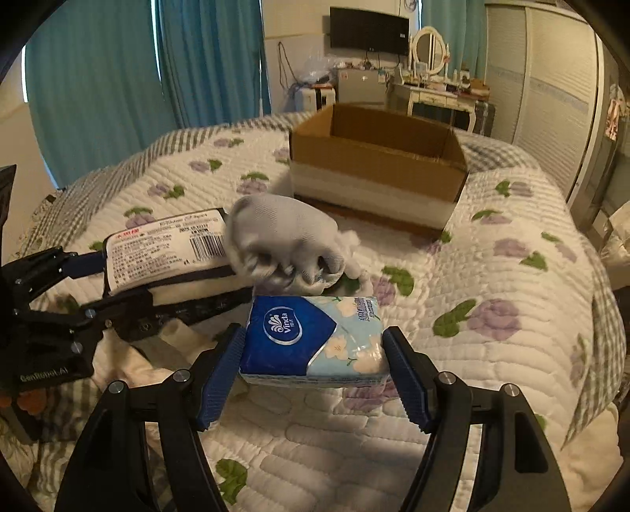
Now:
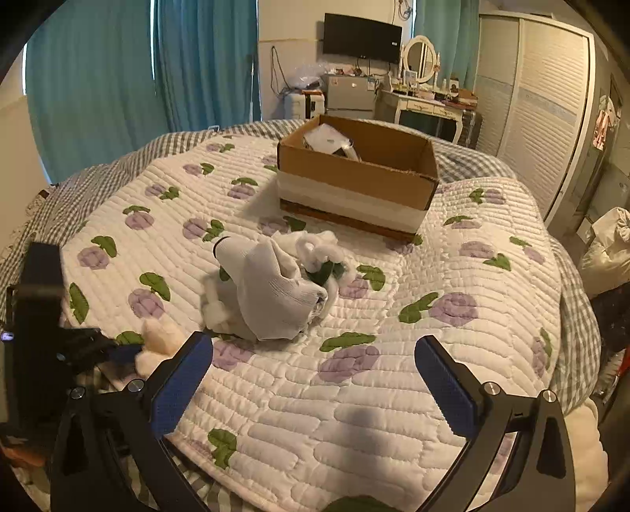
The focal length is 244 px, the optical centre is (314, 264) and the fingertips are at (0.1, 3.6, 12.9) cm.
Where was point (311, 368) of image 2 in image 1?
[335, 393]
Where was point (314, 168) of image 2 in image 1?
[332, 158]
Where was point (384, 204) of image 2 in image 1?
[410, 197]
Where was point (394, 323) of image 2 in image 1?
[428, 337]
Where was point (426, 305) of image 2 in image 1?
[464, 315]
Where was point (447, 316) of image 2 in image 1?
[488, 328]
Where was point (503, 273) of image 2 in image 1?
[540, 275]
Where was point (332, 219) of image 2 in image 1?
[353, 214]
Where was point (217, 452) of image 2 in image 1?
[225, 485]
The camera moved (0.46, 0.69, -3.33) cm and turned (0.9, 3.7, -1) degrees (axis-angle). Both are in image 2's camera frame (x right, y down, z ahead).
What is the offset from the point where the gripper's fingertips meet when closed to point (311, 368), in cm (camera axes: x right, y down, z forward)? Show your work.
Match in image 1: (335, 393)
Lens distortion: too large to triangulate
Estimated depth ~ 18.7 cm
Right of the camera ~ -0.3 cm
Down from the camera ~ 8.5 cm
Offset = (right, down, depth) - fingertips = (-0.3, 8.5, 18.7) - (0.1, 3.6, 12.9) = (-0.4, 4.9, 5.8) cm
Would the fingertips close on that exact spot? no
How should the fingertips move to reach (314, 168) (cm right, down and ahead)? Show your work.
Match in image 1: (332, 158)
Lens distortion: small
Without the rotation = (332, 158) rotated by (-0.9, -3.7, 1) degrees = (318, 163)
Shift in y = 163 - 168 = -5 px, too small to triangulate
Estimated depth ~ 29.5 cm
Right of the camera ~ 0.1 cm
Down from the camera ~ -12.3 cm
Offset = (right, down, depth) - fingertips = (0.1, -12.3, 29.5) - (0.1, 3.6, 12.9) = (0.0, -15.9, 16.6) cm
Would the fingertips close on that exact spot? no
